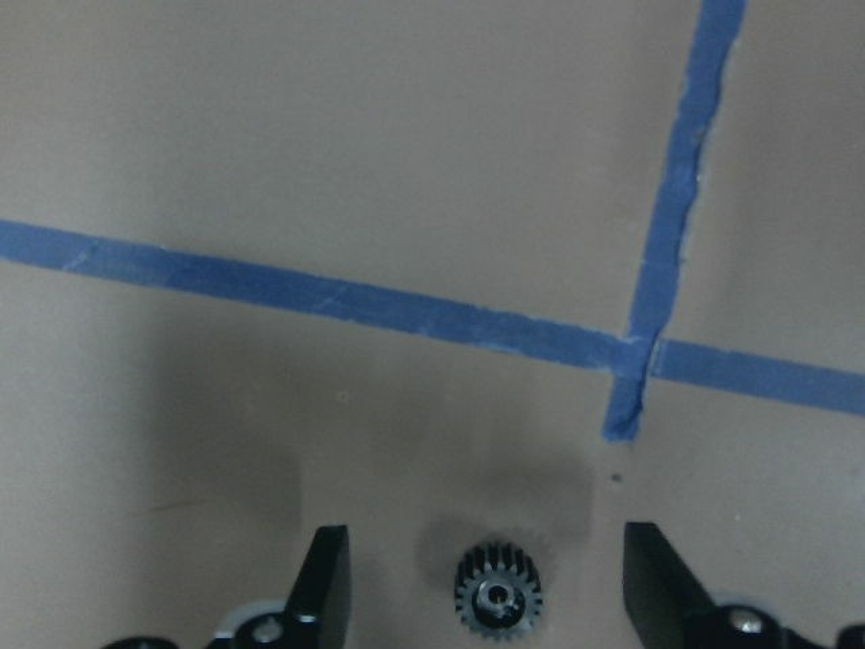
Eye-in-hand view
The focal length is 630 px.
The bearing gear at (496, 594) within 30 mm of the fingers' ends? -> Yes.
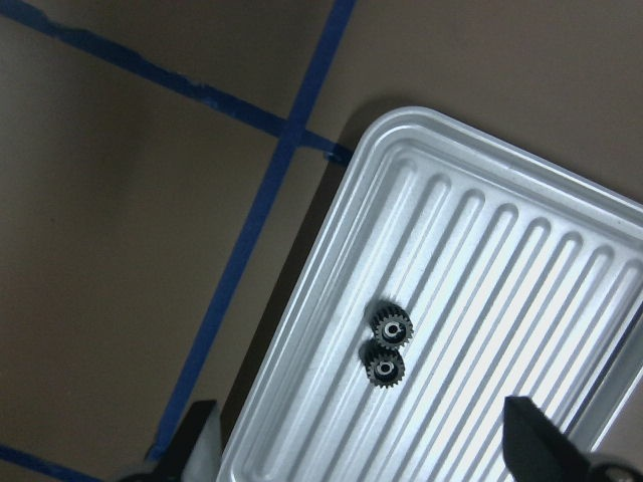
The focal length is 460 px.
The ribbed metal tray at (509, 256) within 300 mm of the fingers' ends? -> Yes.
